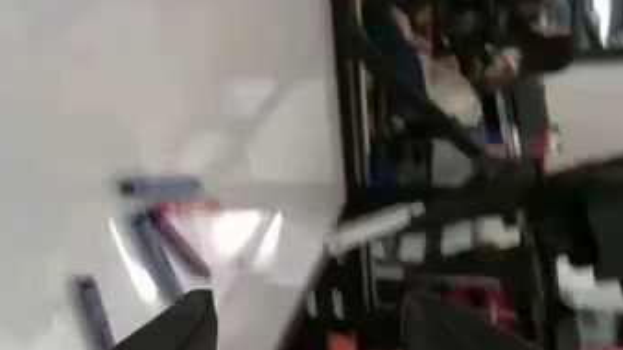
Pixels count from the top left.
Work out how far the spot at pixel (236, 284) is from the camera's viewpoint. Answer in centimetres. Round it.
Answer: 52 centimetres.
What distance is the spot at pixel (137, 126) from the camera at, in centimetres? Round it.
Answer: 34 centimetres.
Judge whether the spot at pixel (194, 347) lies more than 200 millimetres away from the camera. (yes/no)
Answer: No.
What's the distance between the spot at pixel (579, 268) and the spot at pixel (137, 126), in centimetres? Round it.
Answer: 29 centimetres.
